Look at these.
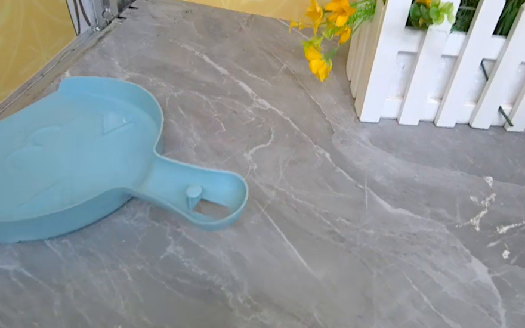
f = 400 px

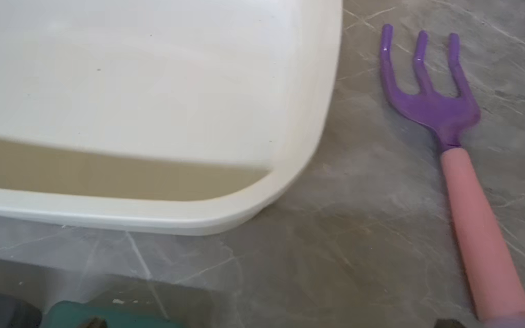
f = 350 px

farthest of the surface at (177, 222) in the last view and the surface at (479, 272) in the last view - The surface at (479, 272) in the last view.
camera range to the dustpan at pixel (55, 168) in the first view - 0.29m.
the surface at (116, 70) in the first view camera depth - 0.38m.
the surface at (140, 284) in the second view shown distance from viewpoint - 0.21m.
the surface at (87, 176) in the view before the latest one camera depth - 0.29m.
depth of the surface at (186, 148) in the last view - 0.25m.
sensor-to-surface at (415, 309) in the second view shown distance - 0.21m.
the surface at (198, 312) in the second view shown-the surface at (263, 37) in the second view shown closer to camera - The surface at (198, 312) in the second view shown.
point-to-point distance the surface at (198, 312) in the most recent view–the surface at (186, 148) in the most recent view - 0.10m.
